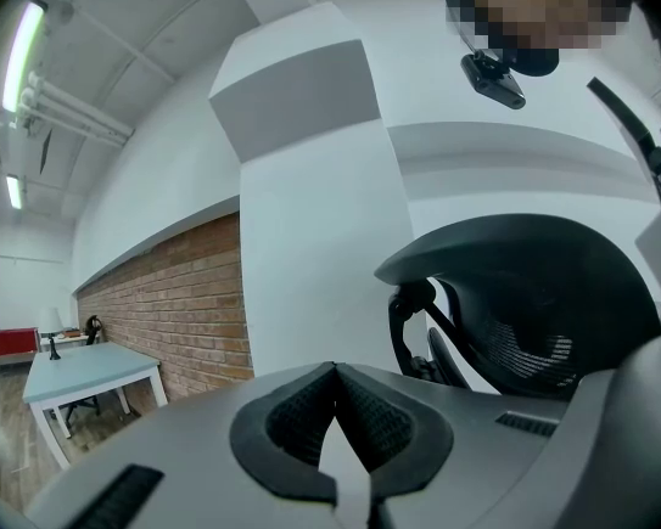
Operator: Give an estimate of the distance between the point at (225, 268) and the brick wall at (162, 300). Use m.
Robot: 0.549 meters
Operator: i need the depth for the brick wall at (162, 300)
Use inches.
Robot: 30.8 inches
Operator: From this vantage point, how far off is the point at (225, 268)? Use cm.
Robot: 67.6 centimeters
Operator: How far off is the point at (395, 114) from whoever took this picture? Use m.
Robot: 0.392 meters
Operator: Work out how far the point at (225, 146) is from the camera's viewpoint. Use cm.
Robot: 57.1 centimeters
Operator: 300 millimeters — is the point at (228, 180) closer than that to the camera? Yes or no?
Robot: no
